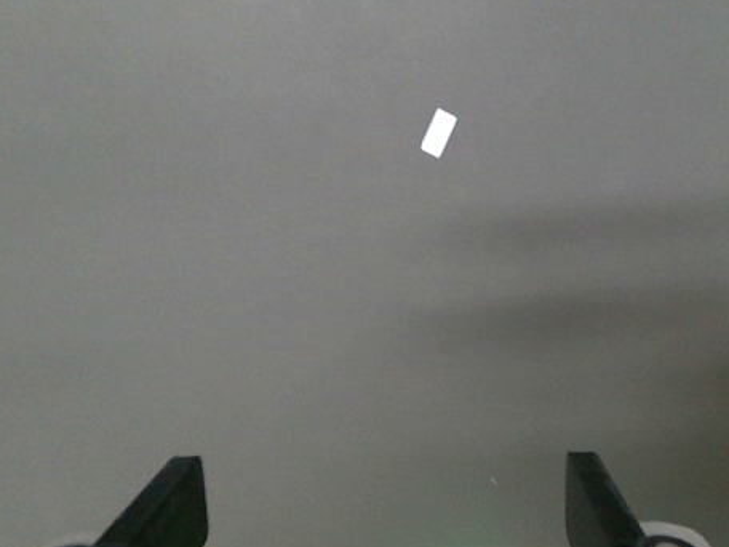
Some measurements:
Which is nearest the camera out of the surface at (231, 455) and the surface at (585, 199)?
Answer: surface at (585, 199)
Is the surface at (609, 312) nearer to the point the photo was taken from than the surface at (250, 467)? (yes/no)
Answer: Yes.
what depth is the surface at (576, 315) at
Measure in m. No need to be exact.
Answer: 0.56
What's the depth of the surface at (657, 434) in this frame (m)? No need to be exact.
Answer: 0.59
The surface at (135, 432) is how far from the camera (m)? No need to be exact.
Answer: 0.67
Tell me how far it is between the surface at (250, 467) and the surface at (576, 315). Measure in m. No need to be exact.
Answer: 0.37
